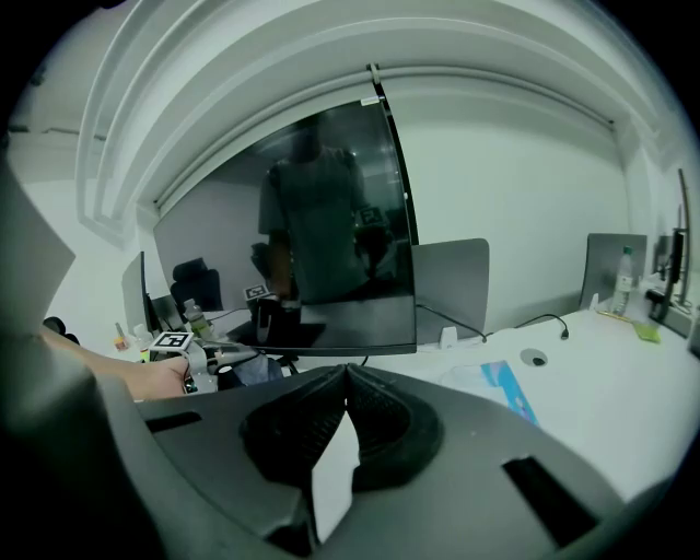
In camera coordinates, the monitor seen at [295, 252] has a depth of 231 mm.
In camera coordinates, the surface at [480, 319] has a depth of 326 mm.
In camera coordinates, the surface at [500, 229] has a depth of 475 mm.
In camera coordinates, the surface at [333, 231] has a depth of 211 mm.
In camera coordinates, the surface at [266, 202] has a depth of 215 mm.
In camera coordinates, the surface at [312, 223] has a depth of 213 mm.
